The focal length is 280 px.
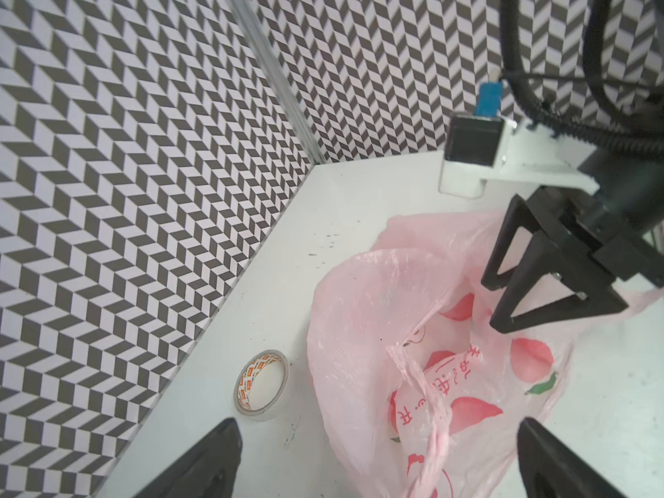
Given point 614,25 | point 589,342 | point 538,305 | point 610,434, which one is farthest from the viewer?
point 614,25

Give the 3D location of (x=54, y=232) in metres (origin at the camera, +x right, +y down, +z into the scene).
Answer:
(-0.371, -0.019, 0.439)

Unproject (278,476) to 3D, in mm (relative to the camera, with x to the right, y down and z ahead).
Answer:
(-66, 267, 344)

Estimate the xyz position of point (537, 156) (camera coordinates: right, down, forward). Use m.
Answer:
(0.136, -0.057, 0.170)

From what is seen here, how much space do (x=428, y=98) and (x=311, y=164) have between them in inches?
14.41

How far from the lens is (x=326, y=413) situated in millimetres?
244

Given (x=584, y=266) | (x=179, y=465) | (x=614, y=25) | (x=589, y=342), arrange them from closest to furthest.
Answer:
(x=179, y=465) < (x=584, y=266) < (x=589, y=342) < (x=614, y=25)

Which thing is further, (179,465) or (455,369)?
(455,369)

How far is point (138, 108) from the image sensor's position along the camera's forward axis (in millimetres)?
516

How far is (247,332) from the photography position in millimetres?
517

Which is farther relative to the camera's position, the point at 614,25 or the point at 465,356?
the point at 614,25

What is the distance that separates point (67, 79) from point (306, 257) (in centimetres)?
40.4

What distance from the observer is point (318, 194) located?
2.315 feet

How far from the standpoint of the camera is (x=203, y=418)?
17.41 inches

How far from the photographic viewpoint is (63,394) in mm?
441

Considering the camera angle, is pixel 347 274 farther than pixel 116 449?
No

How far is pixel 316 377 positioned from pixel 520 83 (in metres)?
0.264

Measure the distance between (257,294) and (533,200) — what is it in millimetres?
491

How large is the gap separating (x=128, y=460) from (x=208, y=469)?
53.1cm

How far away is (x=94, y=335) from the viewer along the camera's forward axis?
0.468 m

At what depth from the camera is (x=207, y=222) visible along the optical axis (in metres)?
0.604

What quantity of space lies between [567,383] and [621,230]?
0.177 metres

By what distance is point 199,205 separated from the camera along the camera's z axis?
594 millimetres
